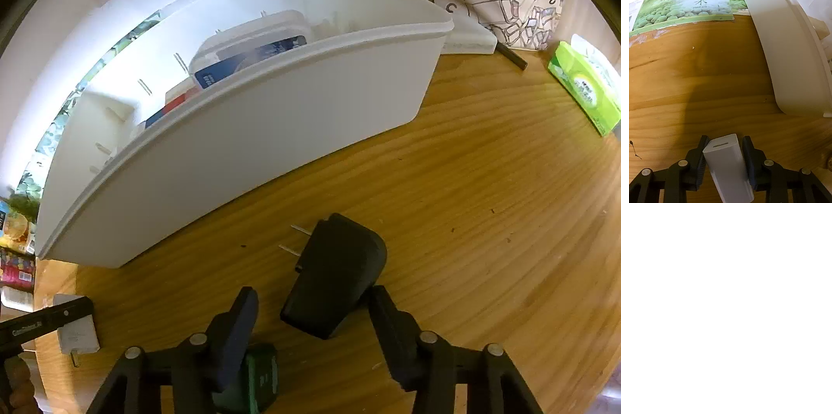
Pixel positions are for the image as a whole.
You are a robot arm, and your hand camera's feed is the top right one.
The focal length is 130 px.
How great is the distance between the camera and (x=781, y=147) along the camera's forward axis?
0.446ft

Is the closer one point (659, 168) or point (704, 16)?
point (659, 168)

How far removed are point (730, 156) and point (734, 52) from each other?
0.379 ft

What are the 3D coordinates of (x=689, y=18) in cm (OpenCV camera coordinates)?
(-5.5, -11.6, 13.9)

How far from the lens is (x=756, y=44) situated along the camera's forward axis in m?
0.150

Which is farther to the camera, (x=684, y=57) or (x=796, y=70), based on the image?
(x=684, y=57)

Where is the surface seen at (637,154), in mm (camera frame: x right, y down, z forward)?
(-108, 61, 106)

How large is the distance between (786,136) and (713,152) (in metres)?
0.101

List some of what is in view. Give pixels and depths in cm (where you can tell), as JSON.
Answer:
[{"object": "white charger", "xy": [728, 170], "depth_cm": 7.8}, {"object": "wooden table", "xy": [653, 97], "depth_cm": 11.9}, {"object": "green fruit-printed poster sheet", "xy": [684, 2]}]

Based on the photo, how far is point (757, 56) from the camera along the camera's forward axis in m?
0.147

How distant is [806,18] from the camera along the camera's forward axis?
0.059 m

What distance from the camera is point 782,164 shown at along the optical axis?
0.438 feet

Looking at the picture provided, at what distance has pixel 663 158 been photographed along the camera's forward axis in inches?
4.39

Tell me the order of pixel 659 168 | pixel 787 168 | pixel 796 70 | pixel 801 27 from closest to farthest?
pixel 801 27 → pixel 796 70 → pixel 659 168 → pixel 787 168

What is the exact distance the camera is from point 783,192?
0.150 feet

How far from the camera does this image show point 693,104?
4.96 inches

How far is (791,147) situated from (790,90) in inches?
3.15

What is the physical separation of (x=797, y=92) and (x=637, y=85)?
167 millimetres
